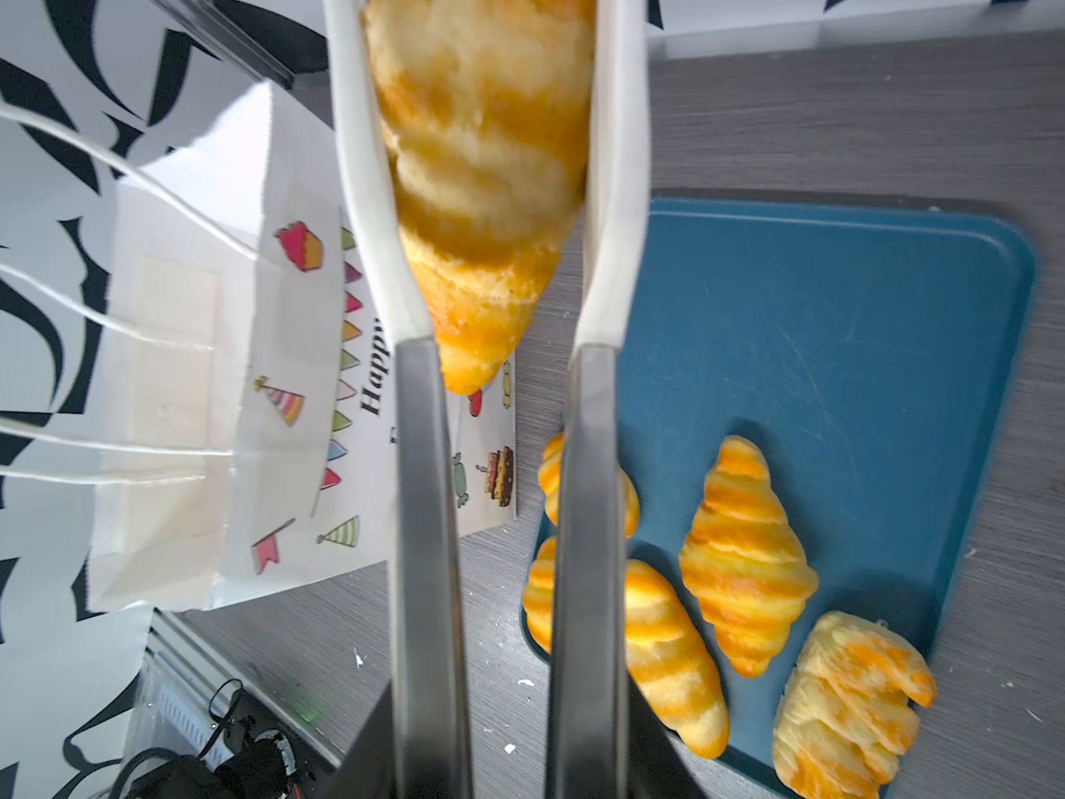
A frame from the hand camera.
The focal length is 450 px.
Estimate how far from the lens the blue tray is. Use inches. No need to be exact. 13 inches
Would you mind estimating how wide the golden croissant at (751, 578) is in inches? No need to be exact. 3 inches
Report the point-to-point distance between the blue tray at (827, 328) and the golden croissant at (751, 578). Use inches. No need to be exact. 7 inches
Tell me the distance from the viewpoint to the golden croissant at (751, 578). Use inches. No need to be exact. 11 inches
